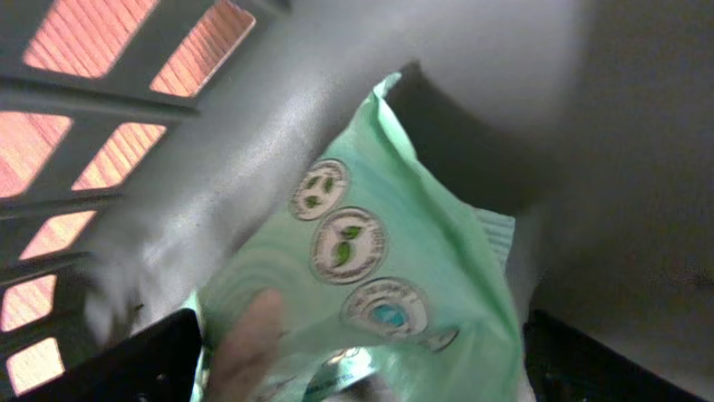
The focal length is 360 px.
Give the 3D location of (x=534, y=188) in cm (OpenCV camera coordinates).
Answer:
(4.6, -0.4, 9.4)

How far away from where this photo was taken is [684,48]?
8.0cm

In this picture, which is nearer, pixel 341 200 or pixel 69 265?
pixel 341 200

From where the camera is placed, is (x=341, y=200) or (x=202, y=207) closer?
(x=341, y=200)

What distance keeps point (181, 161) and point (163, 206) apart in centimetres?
1.8

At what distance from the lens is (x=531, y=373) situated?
89mm

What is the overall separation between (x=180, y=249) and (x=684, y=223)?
0.488 ft

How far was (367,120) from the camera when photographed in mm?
89

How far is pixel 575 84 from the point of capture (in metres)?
0.087

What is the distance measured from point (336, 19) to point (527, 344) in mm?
99

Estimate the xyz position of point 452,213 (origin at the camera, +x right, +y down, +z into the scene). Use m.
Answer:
(0.021, 0.003, 0.082)

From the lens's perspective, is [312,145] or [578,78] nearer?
[578,78]

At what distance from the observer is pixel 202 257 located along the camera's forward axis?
4.99 inches

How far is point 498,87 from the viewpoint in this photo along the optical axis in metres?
0.091

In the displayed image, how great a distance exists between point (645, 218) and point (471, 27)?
2.54 inches

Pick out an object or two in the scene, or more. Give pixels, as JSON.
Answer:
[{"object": "glossy pale-green plastic packet", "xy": [368, 258]}]

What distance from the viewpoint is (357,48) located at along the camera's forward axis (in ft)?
0.326

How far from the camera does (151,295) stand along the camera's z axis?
134mm
